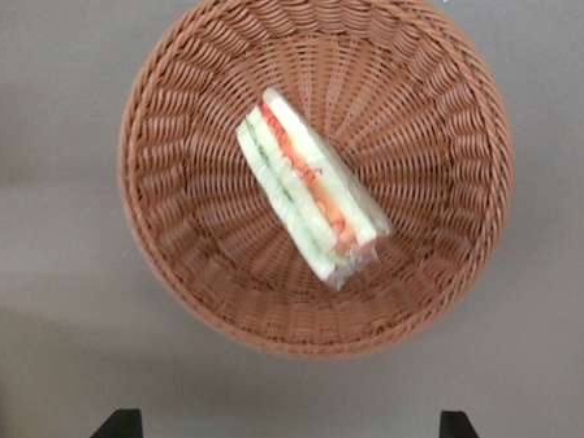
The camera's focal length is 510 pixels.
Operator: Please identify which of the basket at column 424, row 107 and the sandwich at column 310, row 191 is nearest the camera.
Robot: The sandwich
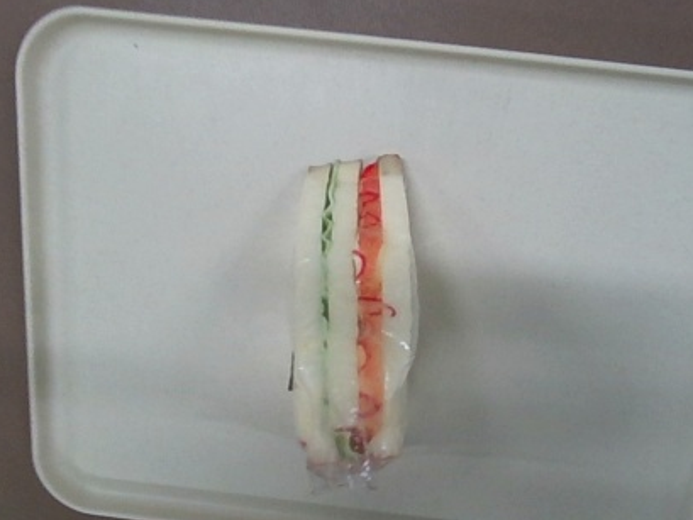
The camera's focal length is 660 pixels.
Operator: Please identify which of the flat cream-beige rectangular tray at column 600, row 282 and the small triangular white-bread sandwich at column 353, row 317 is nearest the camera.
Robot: The small triangular white-bread sandwich
